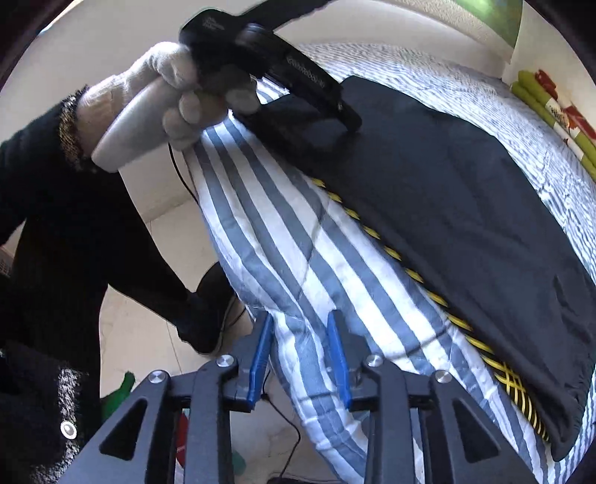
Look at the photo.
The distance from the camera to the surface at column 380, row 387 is 63 millimetres.
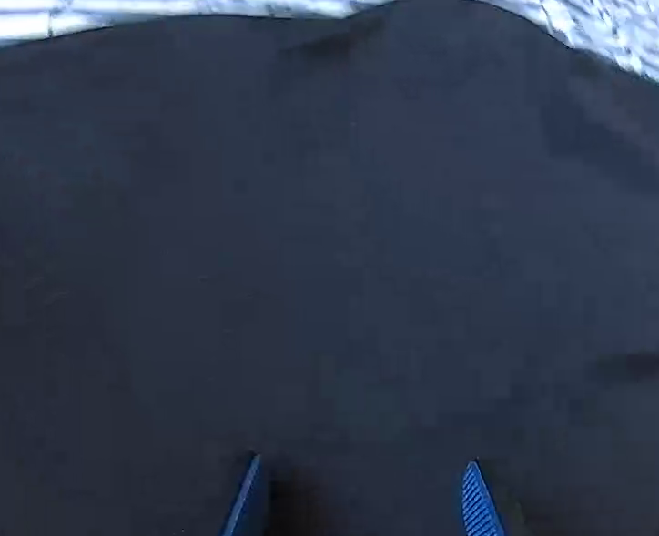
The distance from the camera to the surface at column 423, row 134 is 218 millimetres.
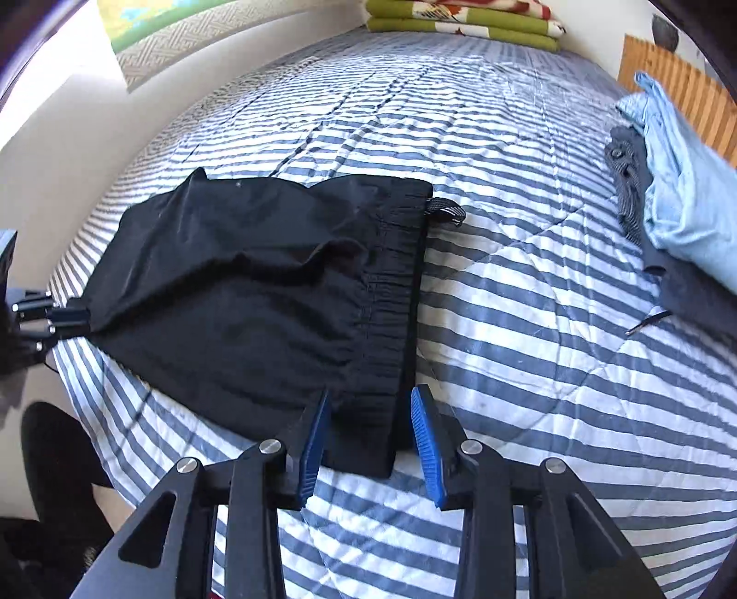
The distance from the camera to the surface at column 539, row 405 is 136 millimetres.
